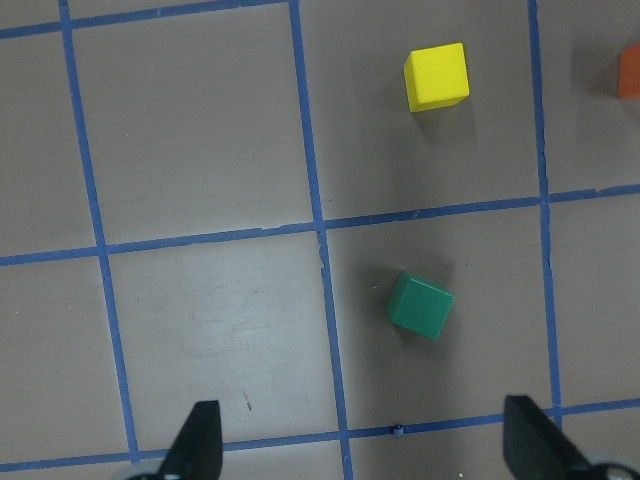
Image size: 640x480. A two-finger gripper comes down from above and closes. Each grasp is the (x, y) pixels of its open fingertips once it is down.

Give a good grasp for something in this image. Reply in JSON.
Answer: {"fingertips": [[397, 88], [468, 75]]}

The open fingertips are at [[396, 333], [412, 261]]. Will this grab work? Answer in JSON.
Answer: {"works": true}

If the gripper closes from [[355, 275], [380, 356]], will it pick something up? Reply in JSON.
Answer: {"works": false, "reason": "misses"}

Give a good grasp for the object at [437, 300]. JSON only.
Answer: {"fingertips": [[383, 286], [451, 314]]}

